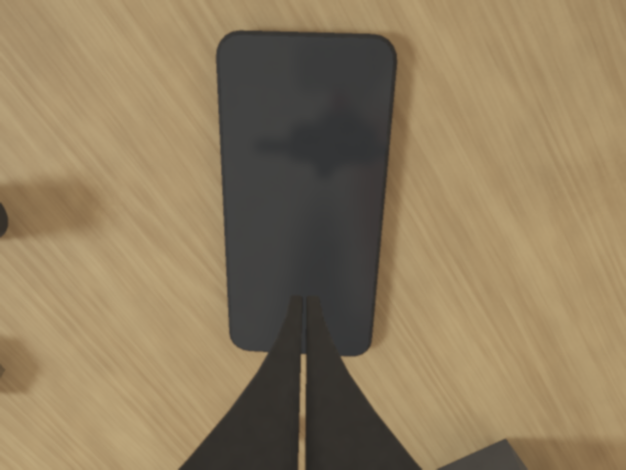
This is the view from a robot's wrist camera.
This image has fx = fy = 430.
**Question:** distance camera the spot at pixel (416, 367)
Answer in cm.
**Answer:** 23.5 cm.

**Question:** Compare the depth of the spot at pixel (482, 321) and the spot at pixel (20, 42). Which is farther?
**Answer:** The spot at pixel (482, 321).

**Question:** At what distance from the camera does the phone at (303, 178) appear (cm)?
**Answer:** 19.2 cm.

